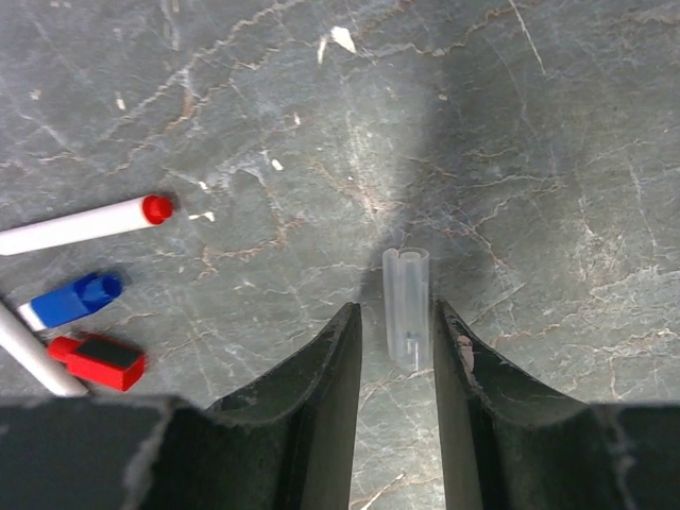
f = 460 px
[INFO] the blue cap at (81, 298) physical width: 0.5 in
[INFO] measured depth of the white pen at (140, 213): 5.8 in
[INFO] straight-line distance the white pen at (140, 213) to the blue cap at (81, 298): 1.8 in
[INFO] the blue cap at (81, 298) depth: 6.4 in
